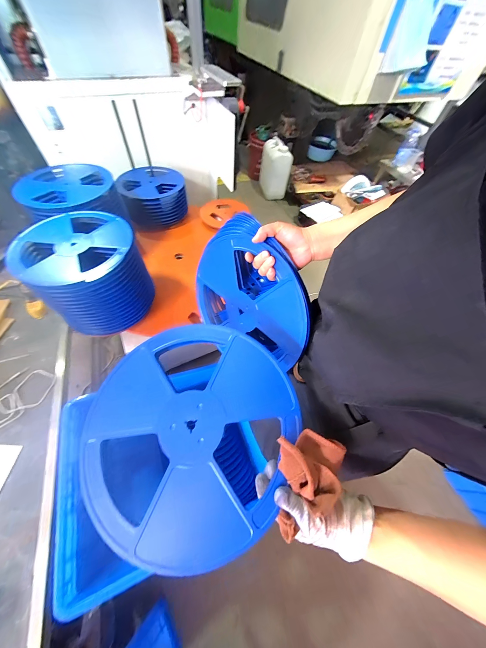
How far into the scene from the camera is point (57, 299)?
0.62 meters

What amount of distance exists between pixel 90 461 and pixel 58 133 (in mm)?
1386

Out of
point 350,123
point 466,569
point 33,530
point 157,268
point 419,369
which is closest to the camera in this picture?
point 419,369

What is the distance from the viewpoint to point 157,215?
1.11 m

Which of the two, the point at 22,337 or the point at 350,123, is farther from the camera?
the point at 350,123

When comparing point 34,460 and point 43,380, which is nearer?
point 34,460

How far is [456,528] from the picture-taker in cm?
25.7

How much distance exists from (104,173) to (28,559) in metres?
1.24

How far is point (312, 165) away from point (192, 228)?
1.84m

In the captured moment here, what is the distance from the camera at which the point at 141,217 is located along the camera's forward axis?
3.528ft

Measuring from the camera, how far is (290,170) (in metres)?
2.25

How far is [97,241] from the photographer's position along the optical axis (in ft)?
2.19

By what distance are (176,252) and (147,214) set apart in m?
0.23

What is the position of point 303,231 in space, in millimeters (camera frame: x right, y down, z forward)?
(105, -162, 391)

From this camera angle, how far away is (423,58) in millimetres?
1455

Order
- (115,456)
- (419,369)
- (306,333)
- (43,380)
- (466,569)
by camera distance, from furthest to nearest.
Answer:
(43,380) → (306,333) → (115,456) → (466,569) → (419,369)

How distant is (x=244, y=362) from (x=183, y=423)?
0.13 m

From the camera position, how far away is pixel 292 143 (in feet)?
7.48

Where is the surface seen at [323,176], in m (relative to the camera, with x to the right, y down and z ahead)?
(0.816, -1.497, 2.269)

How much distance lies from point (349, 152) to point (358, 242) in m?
2.61

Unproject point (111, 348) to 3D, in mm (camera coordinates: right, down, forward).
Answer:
(-769, 144, 1313)

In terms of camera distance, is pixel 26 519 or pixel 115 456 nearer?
pixel 115 456

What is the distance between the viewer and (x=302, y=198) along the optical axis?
2.19 meters
